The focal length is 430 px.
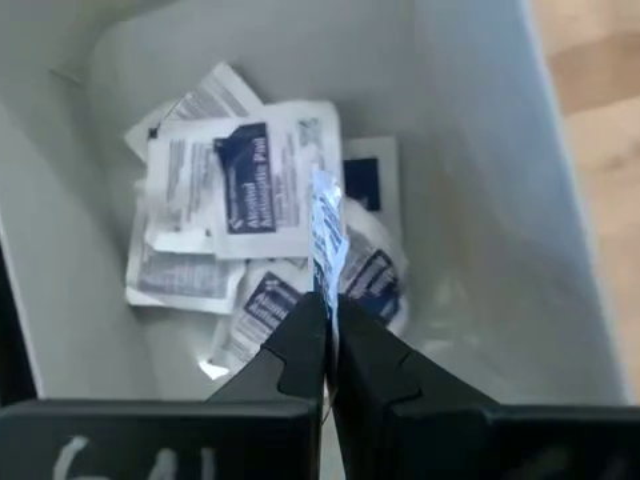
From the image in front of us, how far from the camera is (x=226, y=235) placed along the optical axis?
0.16m

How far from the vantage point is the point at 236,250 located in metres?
0.16

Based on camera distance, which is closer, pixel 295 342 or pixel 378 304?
pixel 295 342

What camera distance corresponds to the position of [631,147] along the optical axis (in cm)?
15.4

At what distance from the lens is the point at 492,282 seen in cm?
15.9

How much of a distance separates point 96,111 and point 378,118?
11.4 centimetres

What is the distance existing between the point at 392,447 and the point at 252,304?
106 millimetres

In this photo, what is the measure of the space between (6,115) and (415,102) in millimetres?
137

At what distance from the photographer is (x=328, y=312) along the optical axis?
0.09 metres

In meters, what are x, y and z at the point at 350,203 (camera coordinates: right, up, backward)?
(0.010, 0.013, -0.156)

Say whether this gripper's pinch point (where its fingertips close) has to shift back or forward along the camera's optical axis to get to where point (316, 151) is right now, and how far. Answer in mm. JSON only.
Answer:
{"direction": "forward", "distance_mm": 42}

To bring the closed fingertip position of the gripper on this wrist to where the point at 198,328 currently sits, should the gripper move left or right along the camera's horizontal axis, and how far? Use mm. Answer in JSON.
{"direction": "left", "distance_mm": 51}

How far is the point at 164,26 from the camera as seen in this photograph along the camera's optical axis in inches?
6.63

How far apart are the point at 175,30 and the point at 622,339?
201 mm

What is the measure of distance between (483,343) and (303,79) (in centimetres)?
11.8

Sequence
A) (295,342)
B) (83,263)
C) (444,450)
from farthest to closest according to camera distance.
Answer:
(83,263)
(295,342)
(444,450)

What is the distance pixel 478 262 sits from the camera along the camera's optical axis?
6.27 inches

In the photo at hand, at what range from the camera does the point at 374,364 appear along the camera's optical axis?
0.07m

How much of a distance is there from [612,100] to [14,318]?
9.62 inches

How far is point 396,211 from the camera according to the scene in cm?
15.8

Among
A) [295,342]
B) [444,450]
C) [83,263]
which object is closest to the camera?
[444,450]

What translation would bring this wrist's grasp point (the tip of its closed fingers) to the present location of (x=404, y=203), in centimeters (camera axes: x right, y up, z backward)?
(2.8, 3.3, -5.1)

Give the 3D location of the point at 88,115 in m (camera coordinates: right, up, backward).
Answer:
(-0.094, 0.051, -0.170)

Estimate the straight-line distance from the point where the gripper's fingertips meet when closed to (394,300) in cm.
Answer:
5.1

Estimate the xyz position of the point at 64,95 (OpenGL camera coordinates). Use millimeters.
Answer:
(-98, 55, -158)

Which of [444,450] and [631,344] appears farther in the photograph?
[631,344]
